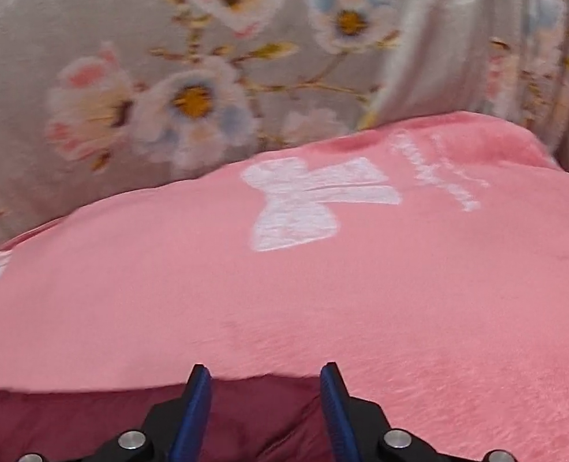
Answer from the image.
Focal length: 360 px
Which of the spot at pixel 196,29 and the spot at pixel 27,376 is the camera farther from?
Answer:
the spot at pixel 196,29
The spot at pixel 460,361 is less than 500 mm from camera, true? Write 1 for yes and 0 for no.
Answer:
1
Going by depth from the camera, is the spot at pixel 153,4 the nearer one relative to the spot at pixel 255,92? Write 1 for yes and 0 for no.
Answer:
1
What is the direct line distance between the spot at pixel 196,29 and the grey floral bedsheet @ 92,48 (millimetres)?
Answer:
around 169 mm
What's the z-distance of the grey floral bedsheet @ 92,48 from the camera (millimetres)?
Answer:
around 450 mm
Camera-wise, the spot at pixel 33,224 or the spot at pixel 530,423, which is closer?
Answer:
the spot at pixel 530,423
